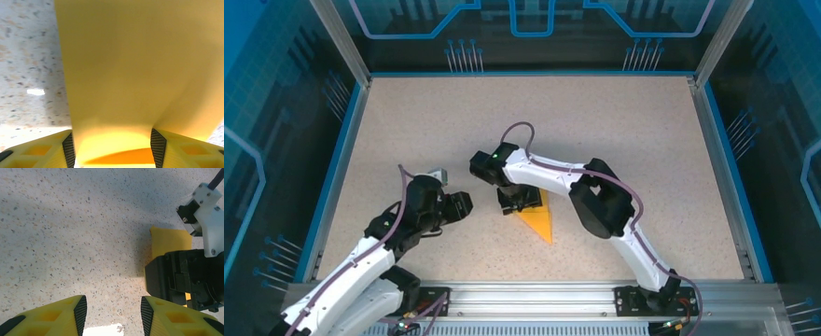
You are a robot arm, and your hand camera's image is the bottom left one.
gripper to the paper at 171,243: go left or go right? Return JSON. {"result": "right"}
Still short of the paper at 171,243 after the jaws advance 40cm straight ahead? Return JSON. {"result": false}
